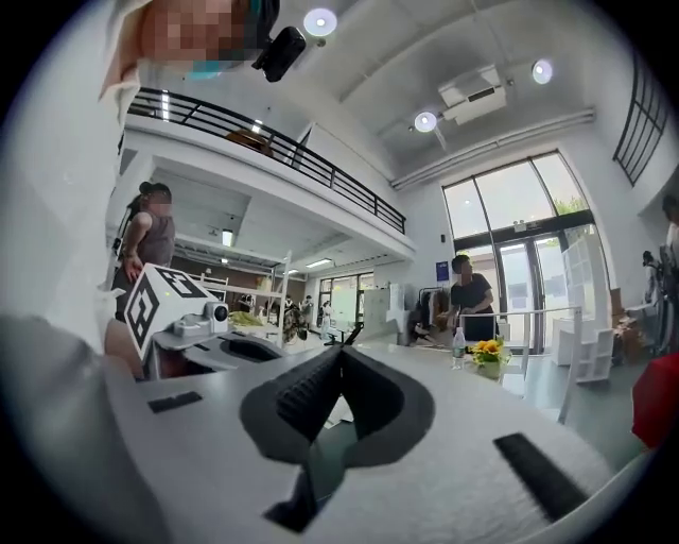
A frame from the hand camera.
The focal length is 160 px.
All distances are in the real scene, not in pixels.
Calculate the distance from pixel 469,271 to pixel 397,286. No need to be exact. 2.5 metres
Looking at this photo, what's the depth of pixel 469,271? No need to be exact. 1.5 metres
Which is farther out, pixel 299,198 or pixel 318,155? Pixel 318,155
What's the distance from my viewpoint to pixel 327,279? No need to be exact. 6.4 metres
